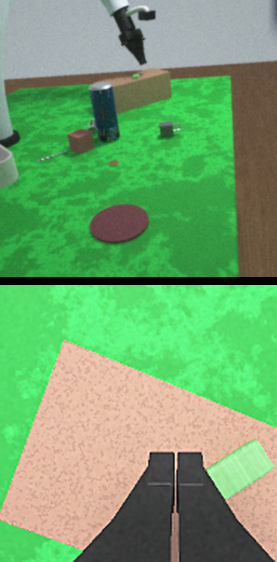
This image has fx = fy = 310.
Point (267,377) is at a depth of 226 mm.
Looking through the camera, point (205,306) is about 226 mm away.
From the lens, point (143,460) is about 156 mm away.
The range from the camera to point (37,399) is 241 mm.
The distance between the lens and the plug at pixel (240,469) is 144 mm.
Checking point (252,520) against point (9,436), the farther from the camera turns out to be point (9,436).
